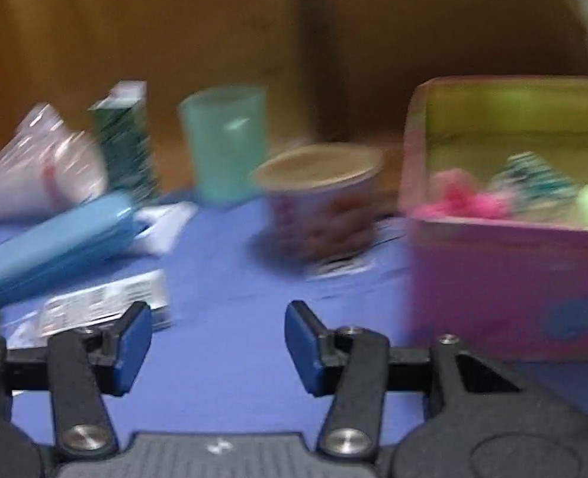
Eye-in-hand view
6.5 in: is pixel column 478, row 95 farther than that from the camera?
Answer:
yes
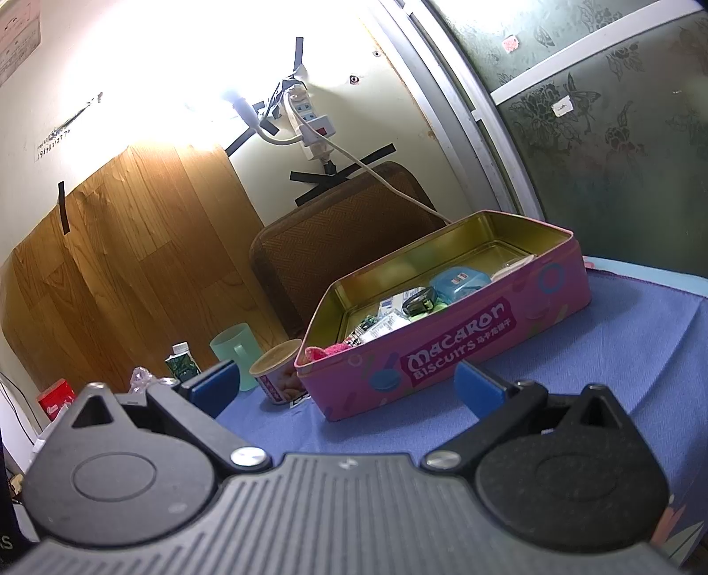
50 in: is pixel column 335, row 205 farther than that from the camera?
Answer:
no
